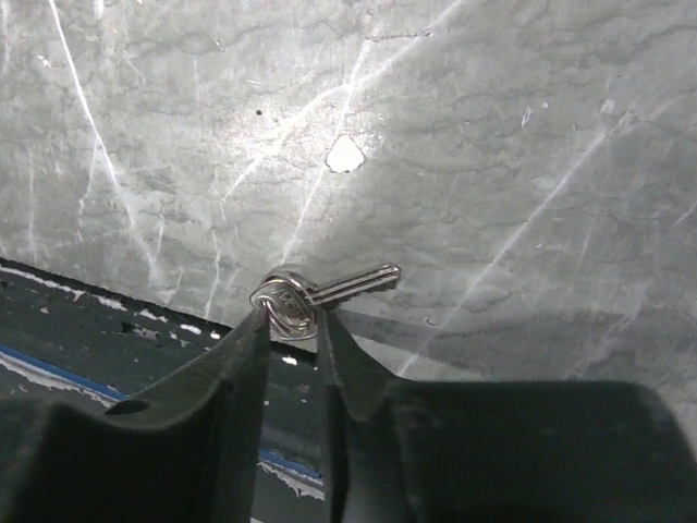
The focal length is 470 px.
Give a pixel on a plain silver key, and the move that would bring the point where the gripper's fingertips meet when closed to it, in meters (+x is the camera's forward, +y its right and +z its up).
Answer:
(354, 286), offset (-0.006, 0.019, 0.011)

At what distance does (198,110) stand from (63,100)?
53mm

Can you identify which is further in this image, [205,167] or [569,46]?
[205,167]

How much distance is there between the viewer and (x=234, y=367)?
9.2 cm

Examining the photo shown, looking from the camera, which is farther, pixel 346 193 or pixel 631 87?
pixel 346 193

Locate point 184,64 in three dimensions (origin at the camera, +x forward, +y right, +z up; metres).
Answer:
(0.125, -0.045, 0.054)

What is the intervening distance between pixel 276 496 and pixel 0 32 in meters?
0.208

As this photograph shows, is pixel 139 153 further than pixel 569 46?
Yes

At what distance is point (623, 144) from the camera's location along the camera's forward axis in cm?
10.2

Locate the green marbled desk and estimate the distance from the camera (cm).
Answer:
(551, 163), 10.8 cm

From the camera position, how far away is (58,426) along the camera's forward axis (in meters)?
0.031

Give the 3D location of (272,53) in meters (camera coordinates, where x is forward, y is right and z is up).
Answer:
(0.116, -0.019, 0.052)

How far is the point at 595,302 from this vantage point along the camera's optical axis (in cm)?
12.1

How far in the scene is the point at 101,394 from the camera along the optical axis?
8.93 inches

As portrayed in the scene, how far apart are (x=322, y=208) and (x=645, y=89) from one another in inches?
3.06

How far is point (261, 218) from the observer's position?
0.468ft

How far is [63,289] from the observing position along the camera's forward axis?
198mm

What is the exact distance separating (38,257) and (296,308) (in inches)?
4.99

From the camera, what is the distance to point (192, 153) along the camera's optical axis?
5.49 inches
